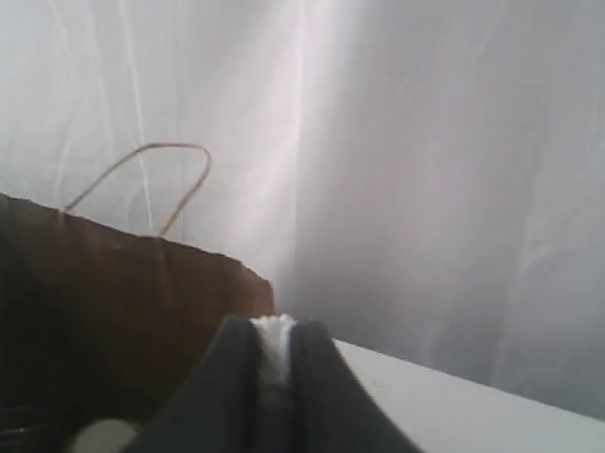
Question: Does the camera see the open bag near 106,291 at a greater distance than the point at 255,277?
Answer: yes

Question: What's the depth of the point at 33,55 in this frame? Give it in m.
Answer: 0.698 metres

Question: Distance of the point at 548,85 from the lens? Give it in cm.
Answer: 51.3 centimetres

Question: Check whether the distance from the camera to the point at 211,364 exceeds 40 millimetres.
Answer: yes

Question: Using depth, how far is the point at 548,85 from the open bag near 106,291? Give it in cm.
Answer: 39.1 centimetres

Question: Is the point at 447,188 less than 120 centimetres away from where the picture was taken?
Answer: yes

